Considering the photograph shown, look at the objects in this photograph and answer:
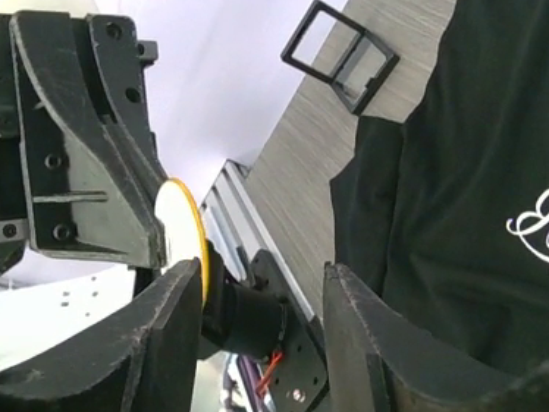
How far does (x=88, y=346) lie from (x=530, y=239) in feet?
1.06

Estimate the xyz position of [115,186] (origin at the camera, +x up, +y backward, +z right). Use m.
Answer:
(0.007, -0.203, -0.056)

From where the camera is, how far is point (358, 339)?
0.09 m

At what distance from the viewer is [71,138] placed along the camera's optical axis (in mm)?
218

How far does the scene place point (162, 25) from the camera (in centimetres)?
67.8

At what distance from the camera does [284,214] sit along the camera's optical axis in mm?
627

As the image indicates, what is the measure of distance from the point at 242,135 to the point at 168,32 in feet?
0.56

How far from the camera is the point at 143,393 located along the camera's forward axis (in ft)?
0.24

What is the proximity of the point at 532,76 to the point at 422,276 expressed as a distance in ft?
0.52

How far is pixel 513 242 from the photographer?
36.2 cm

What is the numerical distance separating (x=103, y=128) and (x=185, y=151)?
1.840 ft

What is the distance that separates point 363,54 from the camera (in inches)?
23.10

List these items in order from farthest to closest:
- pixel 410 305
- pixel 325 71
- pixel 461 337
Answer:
pixel 325 71, pixel 410 305, pixel 461 337

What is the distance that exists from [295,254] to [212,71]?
27.9cm

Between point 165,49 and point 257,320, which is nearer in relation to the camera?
point 257,320

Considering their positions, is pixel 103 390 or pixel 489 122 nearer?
pixel 103 390

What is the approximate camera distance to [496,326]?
0.35 metres

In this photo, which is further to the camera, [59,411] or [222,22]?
[222,22]

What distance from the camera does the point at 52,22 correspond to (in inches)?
9.26

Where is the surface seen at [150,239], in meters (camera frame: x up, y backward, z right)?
(-0.011, -0.192, -0.041)

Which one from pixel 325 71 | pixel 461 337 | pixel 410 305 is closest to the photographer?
pixel 461 337

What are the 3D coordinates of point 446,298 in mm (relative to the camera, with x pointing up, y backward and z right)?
(-62, -383, 115)

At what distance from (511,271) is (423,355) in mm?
300
